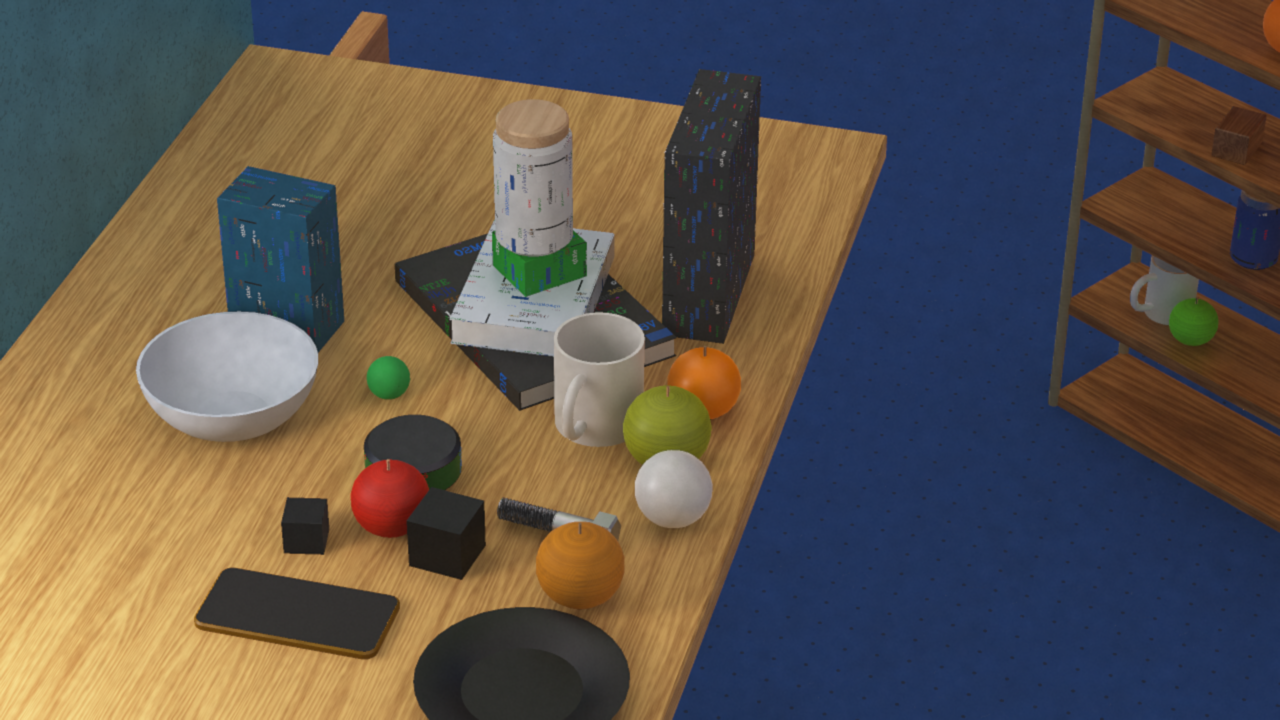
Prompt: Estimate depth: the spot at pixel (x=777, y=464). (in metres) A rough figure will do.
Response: 3.7

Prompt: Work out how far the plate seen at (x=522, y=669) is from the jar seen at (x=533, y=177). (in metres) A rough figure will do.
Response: 0.5

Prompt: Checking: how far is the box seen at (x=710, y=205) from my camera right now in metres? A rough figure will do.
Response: 2.5

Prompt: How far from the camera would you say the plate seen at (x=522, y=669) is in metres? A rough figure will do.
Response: 2.2

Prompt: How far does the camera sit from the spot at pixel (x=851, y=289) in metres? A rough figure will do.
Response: 4.1

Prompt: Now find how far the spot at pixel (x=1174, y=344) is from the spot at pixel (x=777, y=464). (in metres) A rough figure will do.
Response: 0.6

